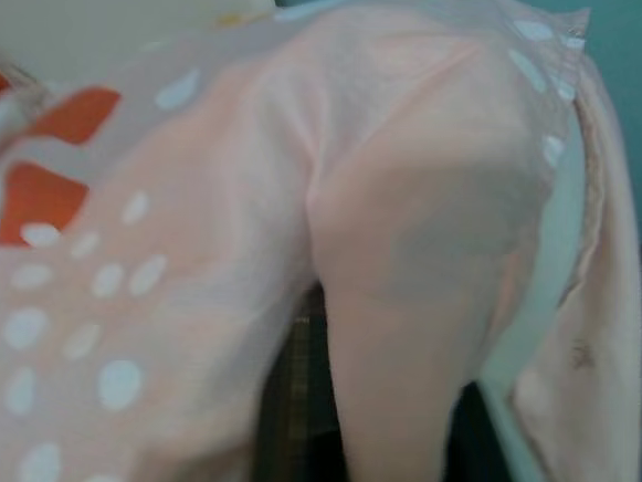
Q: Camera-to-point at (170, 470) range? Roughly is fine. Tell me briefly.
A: Somewhere near 8 cm.
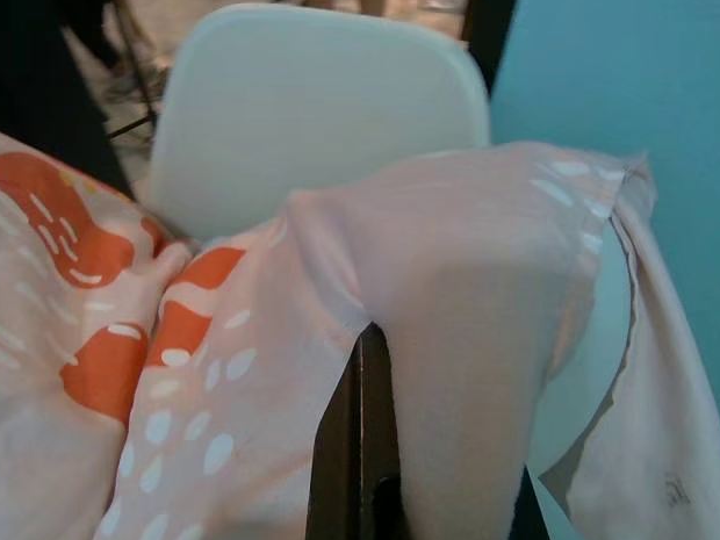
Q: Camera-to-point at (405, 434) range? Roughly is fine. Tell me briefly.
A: Somewhere near 6 cm.
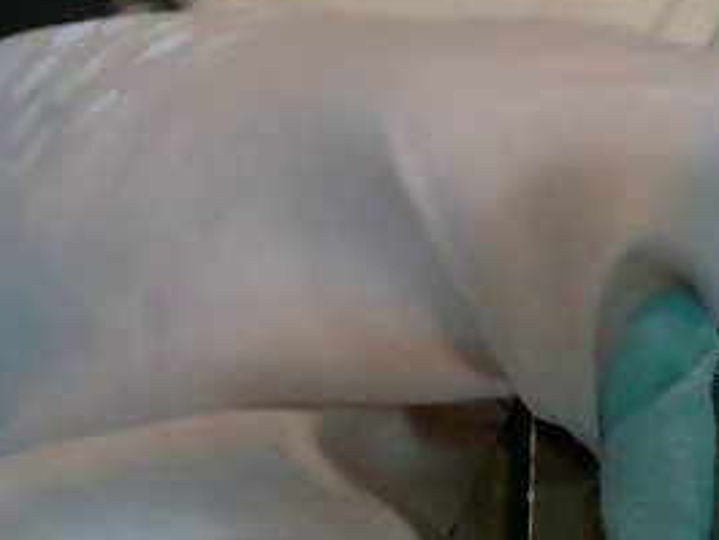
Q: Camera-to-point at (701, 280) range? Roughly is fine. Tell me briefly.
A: Somewhere near 9 cm.
